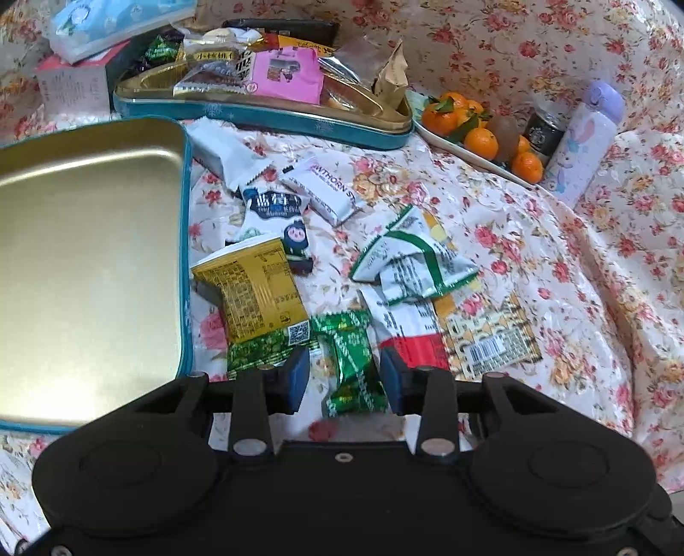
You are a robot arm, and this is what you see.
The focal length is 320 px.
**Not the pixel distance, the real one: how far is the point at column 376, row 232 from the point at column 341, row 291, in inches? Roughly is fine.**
2 inches.

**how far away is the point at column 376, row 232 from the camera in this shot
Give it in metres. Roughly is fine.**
0.23 metres.

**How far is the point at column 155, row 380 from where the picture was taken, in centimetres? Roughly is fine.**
14 centimetres.

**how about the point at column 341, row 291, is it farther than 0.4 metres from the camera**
No.

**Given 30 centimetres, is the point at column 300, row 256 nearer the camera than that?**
Yes.

